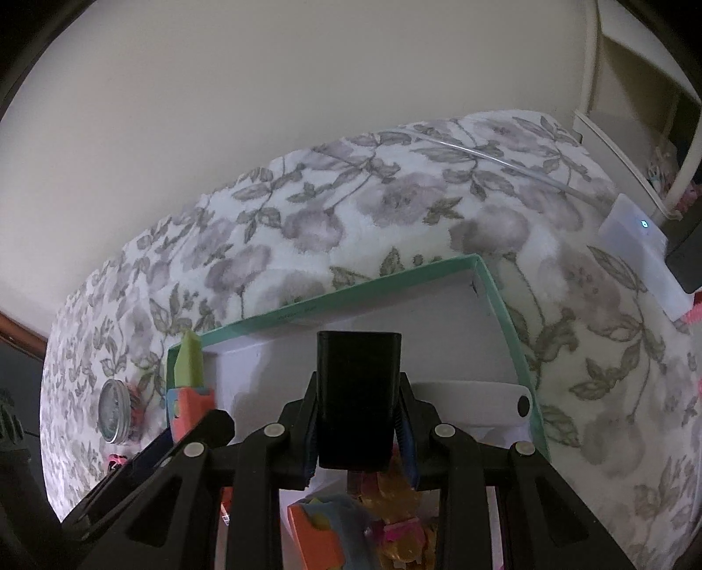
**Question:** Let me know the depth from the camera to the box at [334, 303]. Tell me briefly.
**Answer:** The camera is 162 mm from the box at [334, 303].

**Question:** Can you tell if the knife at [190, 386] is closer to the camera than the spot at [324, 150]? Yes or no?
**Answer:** yes

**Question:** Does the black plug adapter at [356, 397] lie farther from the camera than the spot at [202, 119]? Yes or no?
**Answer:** no

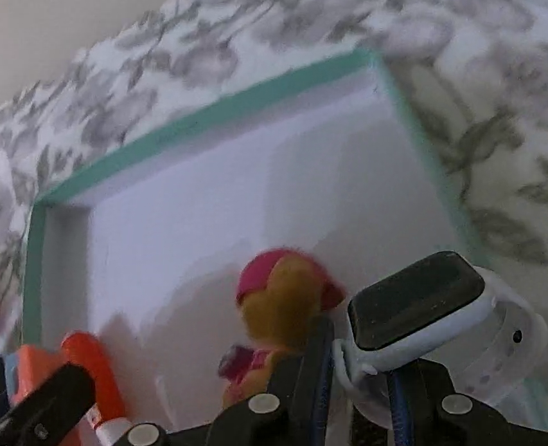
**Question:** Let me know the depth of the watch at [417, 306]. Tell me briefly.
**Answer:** The camera is 93 mm from the watch at [417, 306].

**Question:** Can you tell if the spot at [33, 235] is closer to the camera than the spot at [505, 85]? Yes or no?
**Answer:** no

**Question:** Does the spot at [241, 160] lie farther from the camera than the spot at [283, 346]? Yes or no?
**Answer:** yes

